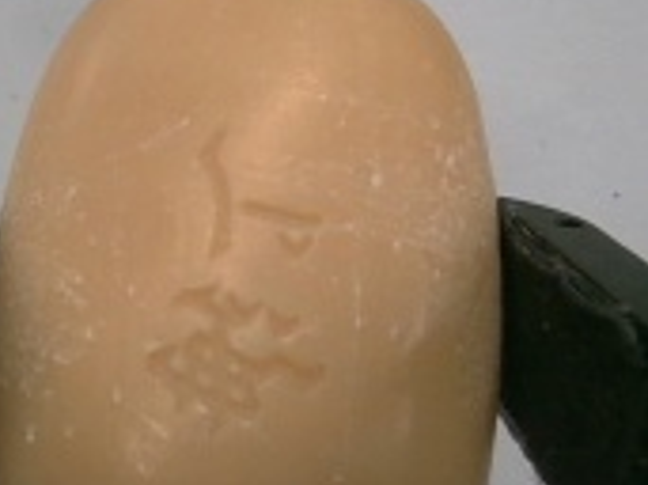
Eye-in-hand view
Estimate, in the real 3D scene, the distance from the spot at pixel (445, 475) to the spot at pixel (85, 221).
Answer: 4.6cm or so.
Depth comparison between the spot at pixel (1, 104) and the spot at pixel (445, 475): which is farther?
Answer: The spot at pixel (1, 104) is the farther one.
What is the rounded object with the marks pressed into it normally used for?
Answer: It looks like a bar of soap, which is normally used for washing hands or the body.
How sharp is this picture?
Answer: The picture is somewhat soft and blurry, with little fine detail.
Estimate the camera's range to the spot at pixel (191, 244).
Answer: Roughly 8.1cm.
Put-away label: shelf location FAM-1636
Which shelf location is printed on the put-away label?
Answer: FAM-1636
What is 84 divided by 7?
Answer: 12
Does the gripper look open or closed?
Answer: Can't tell; only one dark finger is visible.
